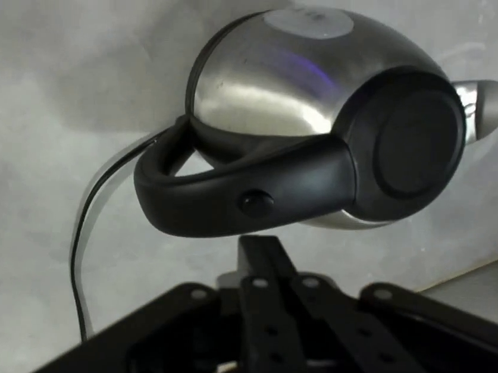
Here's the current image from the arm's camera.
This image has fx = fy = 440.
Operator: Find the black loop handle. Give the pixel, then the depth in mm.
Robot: (195, 202), 223 mm
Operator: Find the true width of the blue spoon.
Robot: not in this picture
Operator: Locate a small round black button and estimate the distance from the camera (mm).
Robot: (256, 202), 220 mm
